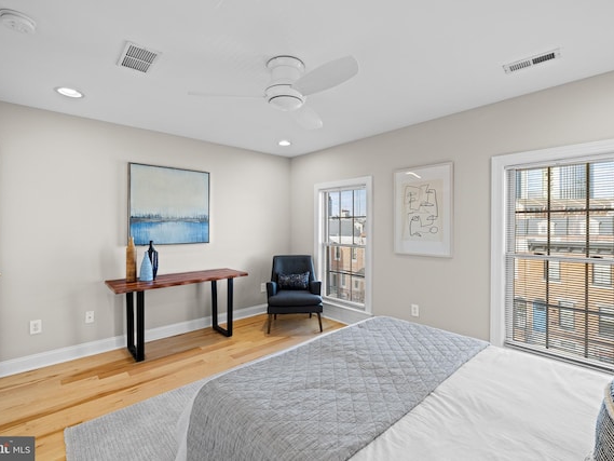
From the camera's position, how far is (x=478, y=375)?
5.20 feet

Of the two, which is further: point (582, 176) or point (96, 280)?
point (96, 280)

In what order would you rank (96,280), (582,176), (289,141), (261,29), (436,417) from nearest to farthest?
1. (436,417)
2. (261,29)
3. (582,176)
4. (96,280)
5. (289,141)

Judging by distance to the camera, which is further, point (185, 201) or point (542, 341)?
point (185, 201)

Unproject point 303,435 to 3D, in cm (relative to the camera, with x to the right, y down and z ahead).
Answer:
(-1, 72, 112)

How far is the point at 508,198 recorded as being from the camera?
9.46ft

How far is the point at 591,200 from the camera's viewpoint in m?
2.51

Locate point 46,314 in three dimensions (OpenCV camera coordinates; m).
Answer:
(-2.52, 0.81, 3.05)

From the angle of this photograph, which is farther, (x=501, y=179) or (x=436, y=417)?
(x=501, y=179)

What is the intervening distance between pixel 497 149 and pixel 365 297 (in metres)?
2.22

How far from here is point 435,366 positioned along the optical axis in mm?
1659

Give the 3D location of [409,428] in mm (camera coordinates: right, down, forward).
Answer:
(384, 739, 1186)

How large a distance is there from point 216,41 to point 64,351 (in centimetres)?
323

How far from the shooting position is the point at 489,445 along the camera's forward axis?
1.09m

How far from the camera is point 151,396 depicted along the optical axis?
8.21 ft

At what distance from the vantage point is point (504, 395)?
1.39m

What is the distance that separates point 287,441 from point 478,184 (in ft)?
9.23

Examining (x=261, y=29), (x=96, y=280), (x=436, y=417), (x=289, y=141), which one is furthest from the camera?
(x=289, y=141)

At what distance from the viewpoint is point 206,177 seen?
13.5 ft

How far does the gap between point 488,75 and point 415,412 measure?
2.36 m

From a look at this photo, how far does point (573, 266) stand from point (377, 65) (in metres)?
2.28

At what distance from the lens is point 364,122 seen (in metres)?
3.40

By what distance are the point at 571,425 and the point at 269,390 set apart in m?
1.17
